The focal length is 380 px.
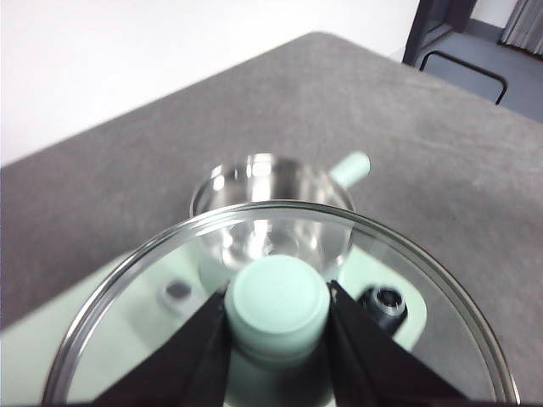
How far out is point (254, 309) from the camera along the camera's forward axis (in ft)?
0.34

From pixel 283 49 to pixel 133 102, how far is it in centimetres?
38.0

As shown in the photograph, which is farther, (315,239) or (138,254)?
(315,239)

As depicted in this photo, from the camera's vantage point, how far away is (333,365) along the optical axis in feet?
0.32

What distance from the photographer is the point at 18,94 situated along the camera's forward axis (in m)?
0.53

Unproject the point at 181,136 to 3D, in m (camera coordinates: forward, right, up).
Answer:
(0.638, -0.160, 0.111)

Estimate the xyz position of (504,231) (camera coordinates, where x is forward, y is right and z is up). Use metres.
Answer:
(0.564, 0.329, -0.039)

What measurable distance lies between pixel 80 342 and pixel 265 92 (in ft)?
2.19

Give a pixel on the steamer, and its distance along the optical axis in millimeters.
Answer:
(271, 182), 417 millimeters

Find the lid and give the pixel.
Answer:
(407,280)

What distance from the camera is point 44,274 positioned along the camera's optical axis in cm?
44.8

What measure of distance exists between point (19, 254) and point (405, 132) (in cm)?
62.5

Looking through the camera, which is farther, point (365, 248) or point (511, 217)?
point (511, 217)

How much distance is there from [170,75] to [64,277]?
0.41 metres

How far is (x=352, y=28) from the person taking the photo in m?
1.11

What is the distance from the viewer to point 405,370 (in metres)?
0.07

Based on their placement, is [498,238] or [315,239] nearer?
[315,239]

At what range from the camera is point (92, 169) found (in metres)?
0.57

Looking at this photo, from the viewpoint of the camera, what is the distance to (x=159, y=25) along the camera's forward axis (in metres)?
0.64
